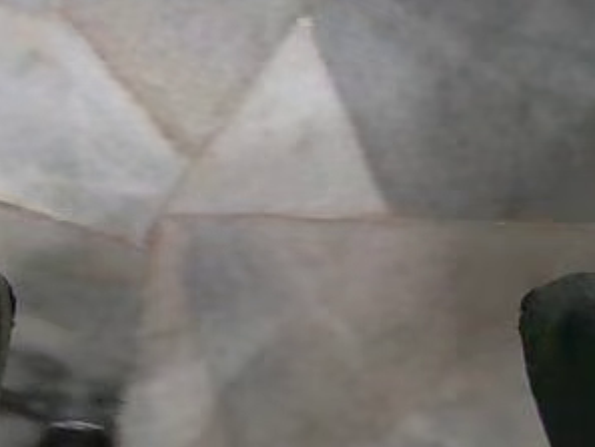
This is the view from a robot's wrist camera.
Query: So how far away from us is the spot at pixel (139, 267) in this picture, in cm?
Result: about 64.2 centimeters
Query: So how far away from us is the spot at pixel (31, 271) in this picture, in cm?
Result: about 63.3 centimeters
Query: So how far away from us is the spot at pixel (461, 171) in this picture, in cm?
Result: about 67.1 centimeters
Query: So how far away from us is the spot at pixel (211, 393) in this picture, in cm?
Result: about 64.0 centimeters
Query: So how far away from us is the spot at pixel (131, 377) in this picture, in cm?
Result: about 63.4 centimeters
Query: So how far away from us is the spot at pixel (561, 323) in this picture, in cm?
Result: about 9.8 centimeters
